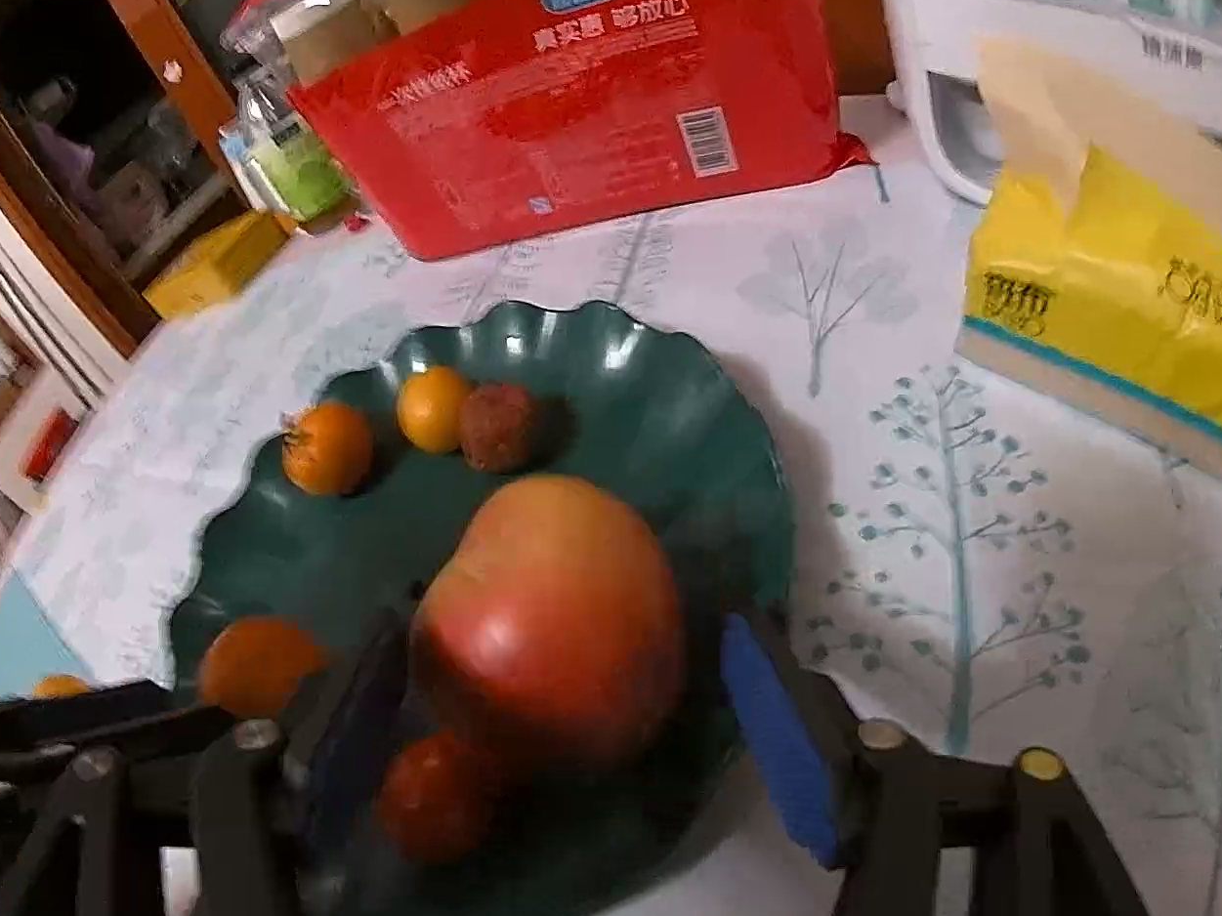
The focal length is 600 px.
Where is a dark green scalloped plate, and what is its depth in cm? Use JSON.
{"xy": [661, 382], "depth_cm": 19.9}
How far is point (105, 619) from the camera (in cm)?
27.5
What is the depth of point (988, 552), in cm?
13.7
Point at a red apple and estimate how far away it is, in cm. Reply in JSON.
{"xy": [553, 617], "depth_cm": 10.6}
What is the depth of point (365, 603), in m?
0.203
